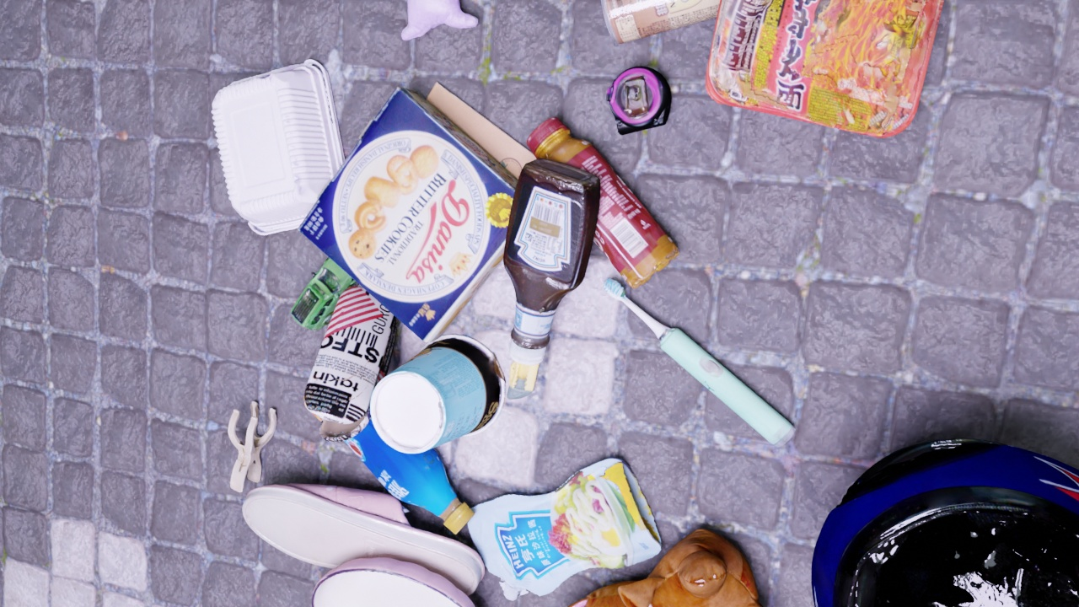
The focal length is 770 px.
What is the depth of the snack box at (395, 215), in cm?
77.5
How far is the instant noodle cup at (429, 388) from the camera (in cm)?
76.7
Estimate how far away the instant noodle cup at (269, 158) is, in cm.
83.0
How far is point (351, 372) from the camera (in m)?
0.745
